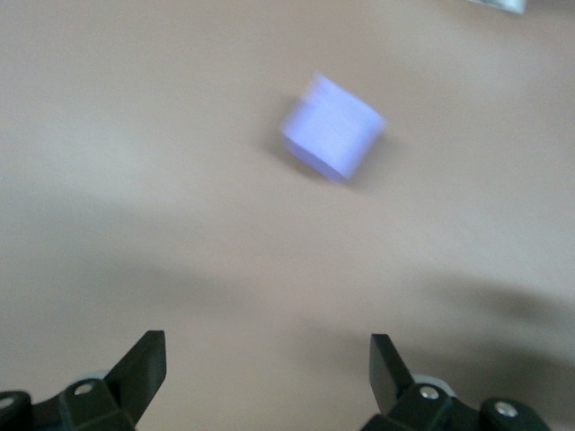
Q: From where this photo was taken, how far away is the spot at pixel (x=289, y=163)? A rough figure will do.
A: 36 cm
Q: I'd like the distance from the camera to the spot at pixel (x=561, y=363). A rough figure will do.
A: 35 cm
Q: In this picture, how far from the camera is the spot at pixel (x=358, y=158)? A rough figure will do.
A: 36 cm
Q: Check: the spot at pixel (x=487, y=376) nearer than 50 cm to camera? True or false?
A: true
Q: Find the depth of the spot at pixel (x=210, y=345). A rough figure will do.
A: 35 cm
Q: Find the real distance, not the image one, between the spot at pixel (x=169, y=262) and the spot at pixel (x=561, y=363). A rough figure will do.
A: 41 cm
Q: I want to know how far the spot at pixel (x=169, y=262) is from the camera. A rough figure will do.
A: 36 cm
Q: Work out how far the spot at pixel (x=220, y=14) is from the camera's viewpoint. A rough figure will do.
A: 36 cm
